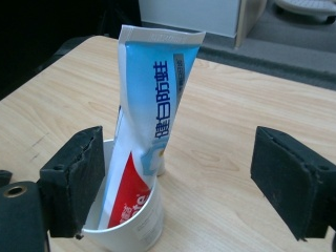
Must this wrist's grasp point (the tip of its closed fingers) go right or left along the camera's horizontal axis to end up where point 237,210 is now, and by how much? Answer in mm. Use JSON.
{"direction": "right", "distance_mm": 68}

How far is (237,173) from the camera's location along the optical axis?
0.27 meters

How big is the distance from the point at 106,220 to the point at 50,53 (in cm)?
160.0

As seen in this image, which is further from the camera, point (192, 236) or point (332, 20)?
point (332, 20)

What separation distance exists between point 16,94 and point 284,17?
1776mm

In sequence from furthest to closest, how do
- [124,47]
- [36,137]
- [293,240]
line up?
[36,137]
[293,240]
[124,47]

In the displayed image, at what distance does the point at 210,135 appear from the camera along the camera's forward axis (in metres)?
0.31

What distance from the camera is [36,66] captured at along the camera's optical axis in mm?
1430

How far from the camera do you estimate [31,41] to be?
4.368ft

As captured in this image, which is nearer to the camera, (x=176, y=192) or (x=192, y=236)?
(x=192, y=236)

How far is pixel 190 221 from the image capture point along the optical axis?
0.24 m

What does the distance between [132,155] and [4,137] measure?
0.30 m

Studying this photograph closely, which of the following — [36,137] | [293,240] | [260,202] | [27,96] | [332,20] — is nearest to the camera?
[293,240]

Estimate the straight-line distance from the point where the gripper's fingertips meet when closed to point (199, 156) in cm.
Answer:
18.1

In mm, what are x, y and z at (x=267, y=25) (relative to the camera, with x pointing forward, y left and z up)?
(1577, -676, 686)

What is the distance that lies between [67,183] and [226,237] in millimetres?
204

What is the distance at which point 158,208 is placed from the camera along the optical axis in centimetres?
18.7

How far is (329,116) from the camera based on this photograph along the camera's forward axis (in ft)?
1.02

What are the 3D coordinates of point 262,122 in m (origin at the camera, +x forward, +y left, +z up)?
(0.314, -0.128, 0.005)

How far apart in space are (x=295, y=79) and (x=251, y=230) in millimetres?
1188

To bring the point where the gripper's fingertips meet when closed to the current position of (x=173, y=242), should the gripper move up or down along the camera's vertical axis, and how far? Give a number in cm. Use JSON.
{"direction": "down", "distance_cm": 10.9}

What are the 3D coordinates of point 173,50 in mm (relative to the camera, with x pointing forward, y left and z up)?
(128, -3, 42)

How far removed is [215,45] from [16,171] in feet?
4.69

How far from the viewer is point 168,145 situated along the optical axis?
11.97 inches

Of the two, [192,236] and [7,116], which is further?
[7,116]

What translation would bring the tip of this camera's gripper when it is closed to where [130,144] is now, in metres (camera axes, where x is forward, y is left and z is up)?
(0.031, 0.028, -0.005)

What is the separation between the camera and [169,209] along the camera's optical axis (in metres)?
0.25
